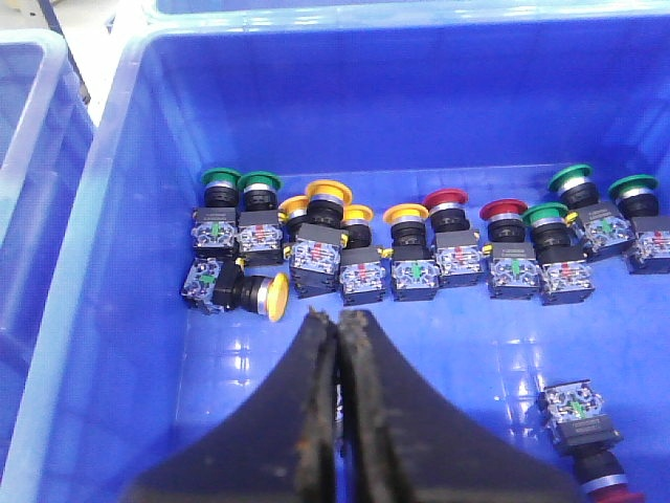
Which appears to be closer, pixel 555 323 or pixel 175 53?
pixel 175 53

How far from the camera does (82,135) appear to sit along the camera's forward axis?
364 mm

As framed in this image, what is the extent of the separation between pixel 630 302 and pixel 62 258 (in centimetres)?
39.8

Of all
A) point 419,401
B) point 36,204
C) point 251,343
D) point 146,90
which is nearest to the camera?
point 419,401

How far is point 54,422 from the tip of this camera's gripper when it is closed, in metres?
0.17

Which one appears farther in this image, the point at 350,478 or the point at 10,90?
the point at 10,90

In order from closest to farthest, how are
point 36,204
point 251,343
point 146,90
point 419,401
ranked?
point 419,401
point 36,204
point 146,90
point 251,343

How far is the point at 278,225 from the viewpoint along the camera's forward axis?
1.375 ft

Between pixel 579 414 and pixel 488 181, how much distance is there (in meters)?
0.21

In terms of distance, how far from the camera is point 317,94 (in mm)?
395

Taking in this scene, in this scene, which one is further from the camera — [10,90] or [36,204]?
[10,90]

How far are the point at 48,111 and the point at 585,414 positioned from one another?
38.9cm

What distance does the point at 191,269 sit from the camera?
0.41 m

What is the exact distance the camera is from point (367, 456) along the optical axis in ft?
0.24

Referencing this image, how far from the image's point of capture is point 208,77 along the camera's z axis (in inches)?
14.79

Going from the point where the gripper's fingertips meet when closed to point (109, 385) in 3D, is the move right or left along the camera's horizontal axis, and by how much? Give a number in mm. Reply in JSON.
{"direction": "left", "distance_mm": 117}

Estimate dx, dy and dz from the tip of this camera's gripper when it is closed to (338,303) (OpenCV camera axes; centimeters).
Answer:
(0.3, 2.6, 29.6)

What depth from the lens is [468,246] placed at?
1.342 ft

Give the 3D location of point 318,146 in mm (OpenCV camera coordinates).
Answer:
(-15, -72, 444)

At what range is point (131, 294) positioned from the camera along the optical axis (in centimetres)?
30.4

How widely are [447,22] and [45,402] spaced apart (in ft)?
1.04

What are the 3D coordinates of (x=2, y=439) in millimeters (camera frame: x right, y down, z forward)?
(-173, 108, 269)

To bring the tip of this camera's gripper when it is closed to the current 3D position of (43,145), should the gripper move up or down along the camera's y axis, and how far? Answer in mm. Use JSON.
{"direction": "up", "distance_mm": 84}

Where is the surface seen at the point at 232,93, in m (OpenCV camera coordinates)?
(-0.078, -0.102, 0.390)

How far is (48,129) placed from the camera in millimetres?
319

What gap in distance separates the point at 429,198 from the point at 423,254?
52 millimetres

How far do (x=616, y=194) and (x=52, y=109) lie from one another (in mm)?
431
